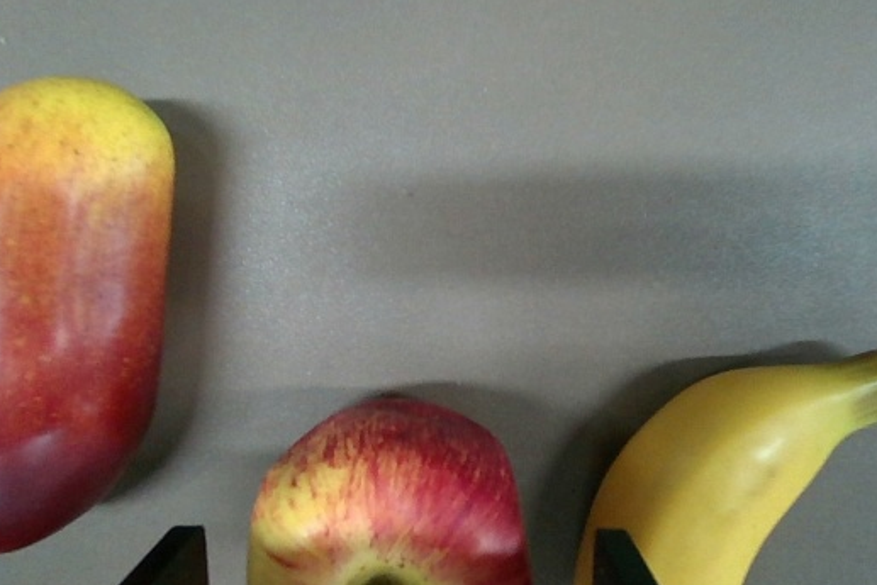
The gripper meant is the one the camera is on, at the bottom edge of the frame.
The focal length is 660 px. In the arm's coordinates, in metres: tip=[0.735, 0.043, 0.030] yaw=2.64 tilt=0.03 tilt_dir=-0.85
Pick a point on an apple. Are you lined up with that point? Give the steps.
Apple: at (394, 565)
Where the gripper would land: (400, 564)
Error right in the picture ≈ 0.002 m
Error up in the picture ≈ 0.013 m
Picture right, in the arm's axes = (cos(yaw), sin(yaw)) = (cos(2.64), sin(2.64)) = (-0.877, 0.481)
Picture up, in the arm's axes = (-sin(yaw), cos(yaw)) = (-0.481, -0.877)
Move = error right · picture right + error up · picture up = 0.002 · (-0.877, 0.481) + 0.013 · (-0.481, -0.877) = (-0.008, -0.010) m
New position = tip + move = (0.735, 0.043) + (-0.008, -0.010) = (0.727, 0.033) m
Length of the move = √((-0.008)² + (-0.010)²) = 0.013 m
Lined up (within 0.02 m)? 0.013 < 0.02, so yes
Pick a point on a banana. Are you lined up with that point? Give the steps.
Banana: at (742, 487)
Where the gripper would land: (400, 564)
Error right in the picture ≈ 0.084 m
Error up in the picture ≈ 0.020 m
Picture right, in the arm's axes = (cos(yaw), sin(yaw)) = (cos(2.64), sin(2.64)) = (-0.877, 0.481)
Picture up, in the arm's axes = (-sin(yaw), cos(yaw)) = (-0.481, -0.877)
Move = error right · picture right + error up · picture up = 0.084 · (-0.877, 0.481) + 0.020 · (-0.481, -0.877) = (-0.083, 0.023) m
New position = tip + move = (0.735, 0.043) + (-0.083, 0.023) = (0.652, 0.066) m
Length of the move = √((-0.083)² + 0.023²) = 0.086 m
Lined up (within 0.02 m)? 0.086 ≥ 0.02, so no
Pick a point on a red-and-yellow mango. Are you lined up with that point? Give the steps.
Red-and-yellow mango: at (27, 311)
Where the gripper would land: (400, 564)
Error right in the picture ≈ -0.076 m
Error up in the picture ≈ 0.066 m
Picture right, in the arm's axes = (cos(yaw), sin(yaw)) = (cos(2.64), sin(2.64)) = (-0.877, 0.481)
Picture up, in the arm's axes = (-sin(yaw), cos(yaw)) = (-0.481, -0.877)
Move = error right · picture right + error up · picture up = -0.076 · (-0.877, 0.481) + 0.066 · (-0.481, -0.877) = (0.035, -0.094) m
New position = tip + move = (0.735, 0.043) + (0.035, -0.094) = (0.770, -0.051) m
Length of the move = √(0.035² + (-0.094)²) = 0.100 m
Lined up (within 0.02 m)? 0.100 ≥ 0.02, so no
